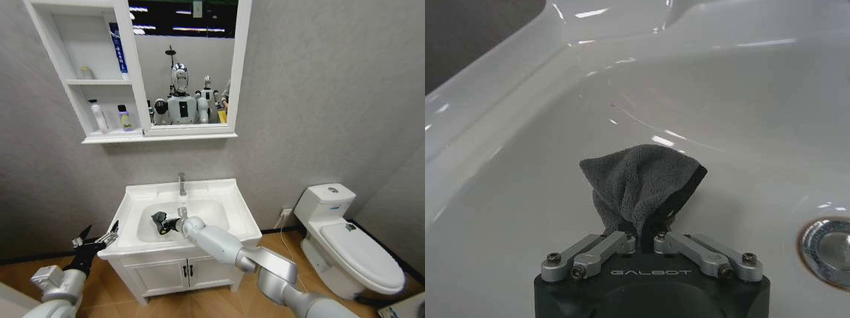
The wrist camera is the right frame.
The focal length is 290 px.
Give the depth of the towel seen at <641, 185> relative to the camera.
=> 19.7 centimetres
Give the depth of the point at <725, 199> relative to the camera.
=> 28.2 centimetres
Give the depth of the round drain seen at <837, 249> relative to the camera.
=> 22.7 centimetres
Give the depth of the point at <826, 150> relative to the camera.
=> 24.6 centimetres
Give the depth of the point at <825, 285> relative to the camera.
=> 21.8 centimetres
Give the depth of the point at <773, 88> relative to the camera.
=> 24.6 centimetres
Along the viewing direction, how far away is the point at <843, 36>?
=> 20.8 centimetres
